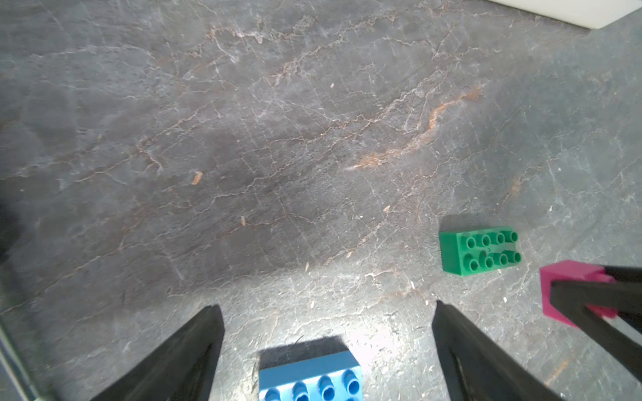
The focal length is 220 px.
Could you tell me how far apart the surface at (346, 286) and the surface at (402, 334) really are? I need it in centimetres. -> 5.9cm
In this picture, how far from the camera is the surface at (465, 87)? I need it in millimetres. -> 225mm
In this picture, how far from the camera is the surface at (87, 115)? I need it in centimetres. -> 13.3cm
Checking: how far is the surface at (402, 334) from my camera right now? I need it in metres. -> 0.176m
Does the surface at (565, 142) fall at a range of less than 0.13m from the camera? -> No
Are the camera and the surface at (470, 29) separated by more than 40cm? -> No
